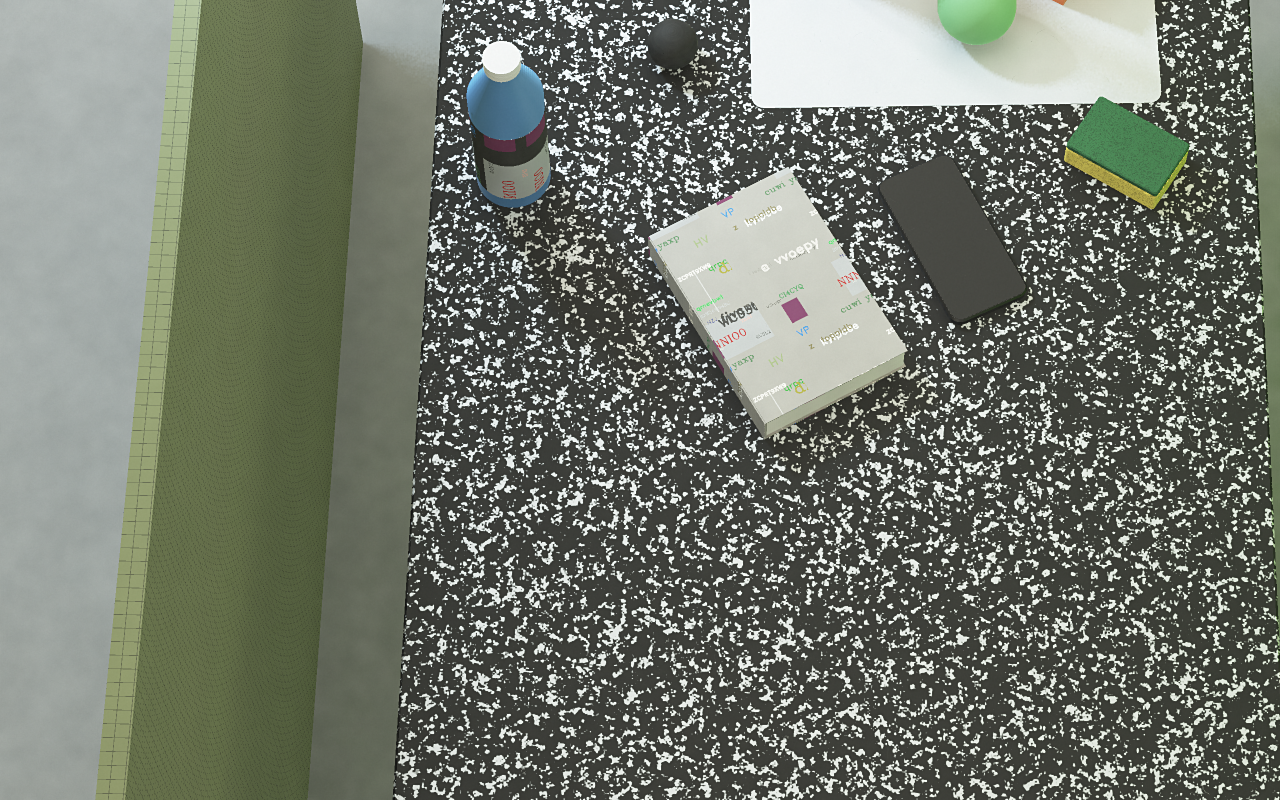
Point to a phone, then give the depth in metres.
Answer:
[952, 240], 2.967 metres

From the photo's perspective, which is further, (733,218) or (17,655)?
(17,655)

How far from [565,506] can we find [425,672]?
0.178m

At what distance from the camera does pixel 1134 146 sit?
117.21 inches

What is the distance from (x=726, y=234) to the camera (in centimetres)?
294.8

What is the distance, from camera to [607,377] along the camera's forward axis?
2930mm

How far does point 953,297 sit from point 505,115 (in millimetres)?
399

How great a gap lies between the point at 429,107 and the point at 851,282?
0.918 meters

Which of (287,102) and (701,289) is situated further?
(287,102)

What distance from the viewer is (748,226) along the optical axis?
2951 millimetres

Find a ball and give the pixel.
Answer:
(672,44)

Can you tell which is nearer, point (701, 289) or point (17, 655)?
point (701, 289)

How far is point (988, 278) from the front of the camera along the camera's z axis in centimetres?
295.2

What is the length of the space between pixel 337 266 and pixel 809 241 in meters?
0.768

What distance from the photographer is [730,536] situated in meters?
2.869

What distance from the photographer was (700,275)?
2933 millimetres

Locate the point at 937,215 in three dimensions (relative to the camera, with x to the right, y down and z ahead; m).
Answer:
(0.247, -0.153, 2.977)

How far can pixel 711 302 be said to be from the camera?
2.923 metres

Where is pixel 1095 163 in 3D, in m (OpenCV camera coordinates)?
(0.377, -0.196, 2.976)
